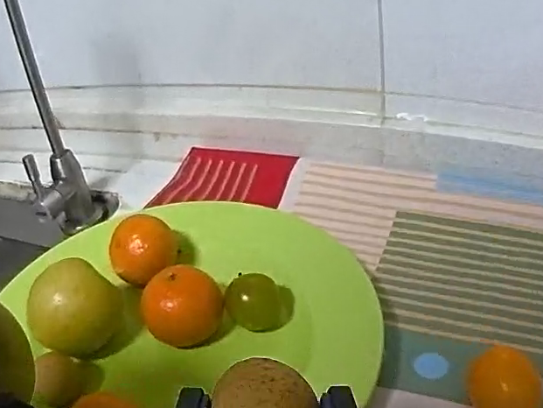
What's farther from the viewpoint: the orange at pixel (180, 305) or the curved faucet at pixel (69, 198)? The curved faucet is more distant.
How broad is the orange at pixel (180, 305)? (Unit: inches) Just about 1.6 inches.
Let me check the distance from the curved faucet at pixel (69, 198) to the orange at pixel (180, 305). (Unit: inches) It comes to 7.3 inches.
